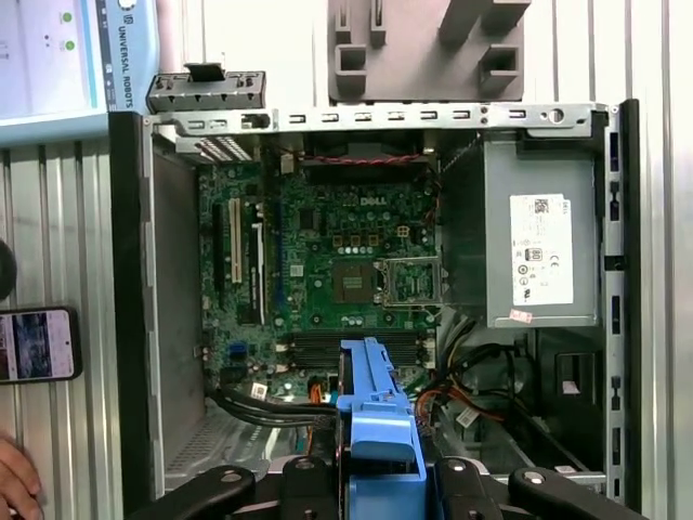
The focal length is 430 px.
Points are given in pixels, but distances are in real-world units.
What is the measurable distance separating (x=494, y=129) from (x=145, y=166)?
0.795 feet

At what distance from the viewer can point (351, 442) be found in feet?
0.418

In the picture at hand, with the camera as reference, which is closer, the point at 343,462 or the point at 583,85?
the point at 343,462

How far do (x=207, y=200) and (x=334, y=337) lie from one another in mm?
193

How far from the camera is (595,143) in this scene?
290 mm

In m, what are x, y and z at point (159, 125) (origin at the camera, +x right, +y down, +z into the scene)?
(-0.133, -0.099, 0.302)

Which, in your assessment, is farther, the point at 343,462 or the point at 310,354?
the point at 310,354

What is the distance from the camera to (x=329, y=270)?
44.4cm

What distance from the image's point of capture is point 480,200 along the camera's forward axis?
12.37 inches

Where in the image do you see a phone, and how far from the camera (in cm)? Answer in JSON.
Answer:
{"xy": [38, 345], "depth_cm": 45.2}

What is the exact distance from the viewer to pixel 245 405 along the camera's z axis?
38.3 cm

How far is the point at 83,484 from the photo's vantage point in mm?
469

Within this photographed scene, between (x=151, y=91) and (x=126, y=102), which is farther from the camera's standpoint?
(x=126, y=102)

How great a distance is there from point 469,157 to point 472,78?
162 mm

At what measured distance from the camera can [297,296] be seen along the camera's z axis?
445 millimetres

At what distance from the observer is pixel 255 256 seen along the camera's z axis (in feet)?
1.230

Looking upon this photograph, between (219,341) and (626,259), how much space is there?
1.209 feet

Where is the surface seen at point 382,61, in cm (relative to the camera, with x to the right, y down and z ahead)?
(3.8, -21.4, 44.8)
